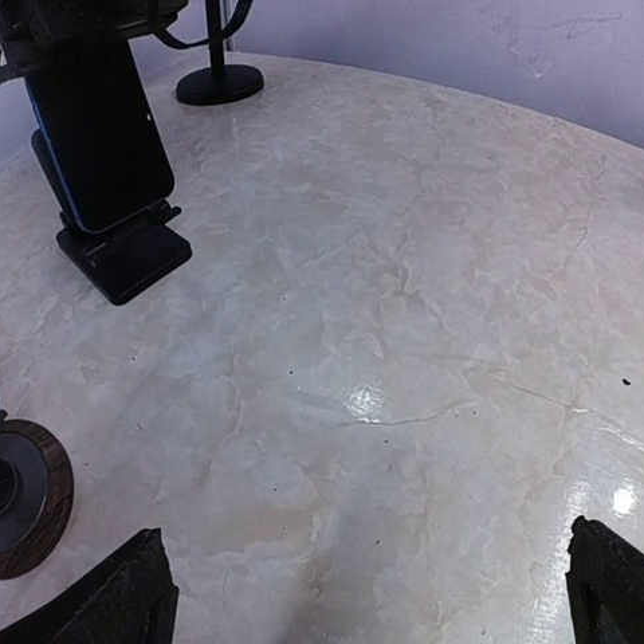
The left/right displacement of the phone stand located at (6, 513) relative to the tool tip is 7.2 in left.
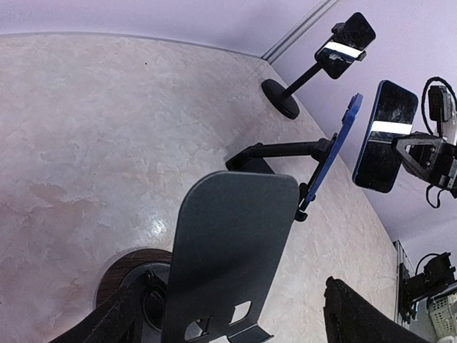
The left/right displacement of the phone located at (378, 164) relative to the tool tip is 7.8 in right.
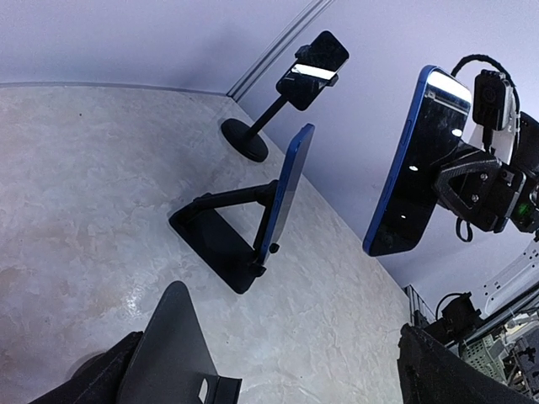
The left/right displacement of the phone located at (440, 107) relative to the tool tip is 4.5 in right.
